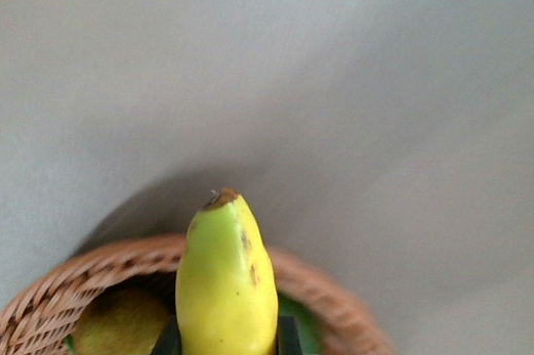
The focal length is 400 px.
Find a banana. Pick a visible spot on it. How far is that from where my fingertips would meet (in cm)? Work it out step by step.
Where the fingertips would meet: at (231, 336), depth ≈ 16.4 cm
Banana: at (226, 302), depth ≈ 13.4 cm
Ahead = object depth - fingertip depth = 13.4 - 16.4 = -3.0 cm
Right of the fingertips ≈ 0.0 cm
Down from the fingertips ≈ -2.2 cm
Straight-line distance = √(ahead² + right² + down²) = √((-3.0)² + 0.0² + (-2.2)²) = 3.7 cm
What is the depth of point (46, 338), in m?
0.244
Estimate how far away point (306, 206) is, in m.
0.258
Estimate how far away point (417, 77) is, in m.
0.237
